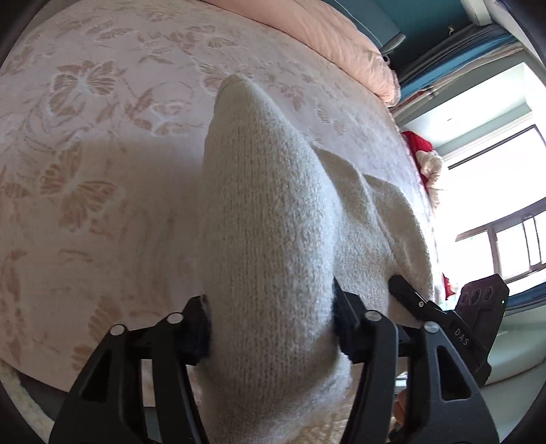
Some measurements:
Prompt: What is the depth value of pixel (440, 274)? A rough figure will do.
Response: ~33 inches.

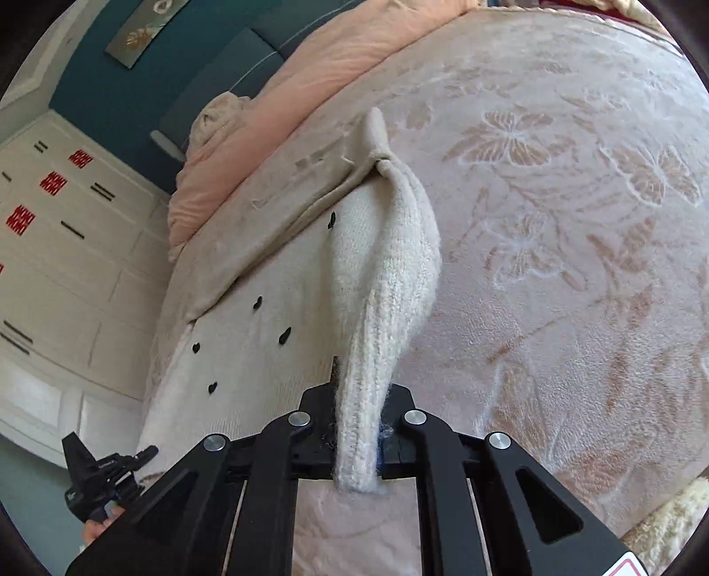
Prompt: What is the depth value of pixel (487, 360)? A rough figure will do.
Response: ~6 inches.

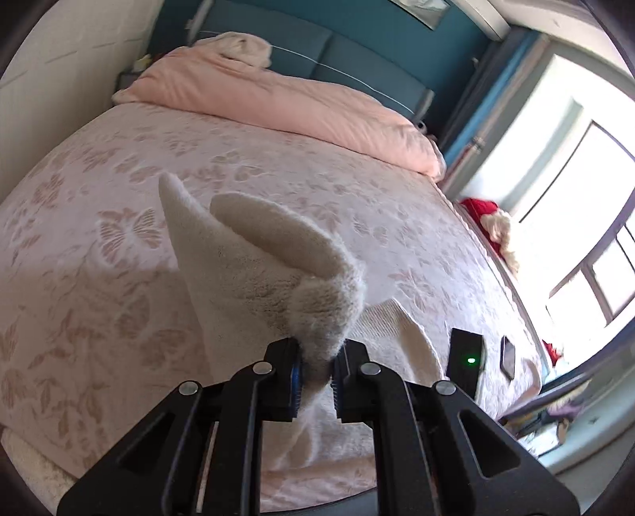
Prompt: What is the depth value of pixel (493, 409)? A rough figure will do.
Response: ~15 inches.

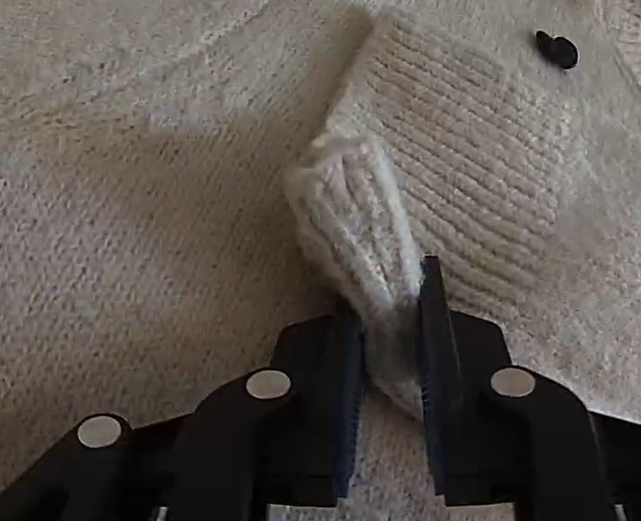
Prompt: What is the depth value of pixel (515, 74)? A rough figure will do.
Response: ~7 inches.

